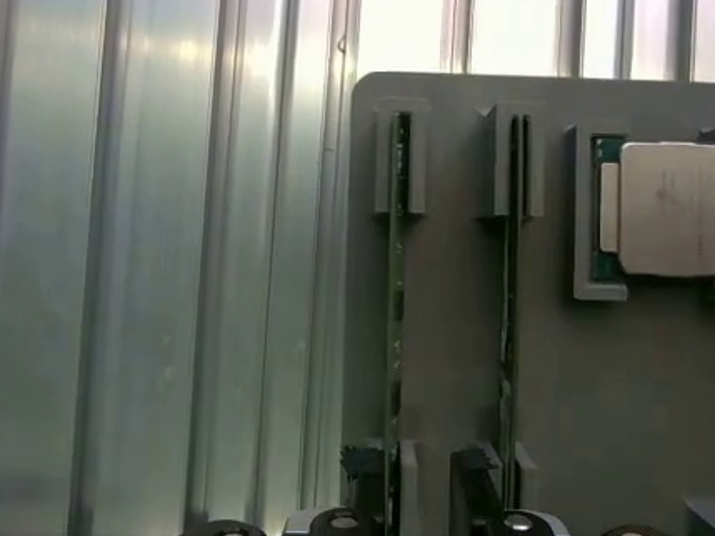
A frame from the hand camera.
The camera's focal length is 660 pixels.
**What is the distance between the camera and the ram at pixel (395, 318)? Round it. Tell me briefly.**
Roughly 20 centimeters from the viewpoint.

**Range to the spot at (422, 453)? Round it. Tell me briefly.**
It's about 22 centimeters away.

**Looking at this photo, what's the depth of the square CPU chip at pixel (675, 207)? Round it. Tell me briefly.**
That's 20 centimeters.

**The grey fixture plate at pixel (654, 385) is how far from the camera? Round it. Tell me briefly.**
22 centimeters.

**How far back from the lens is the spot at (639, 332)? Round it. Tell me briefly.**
It's 22 centimeters away.

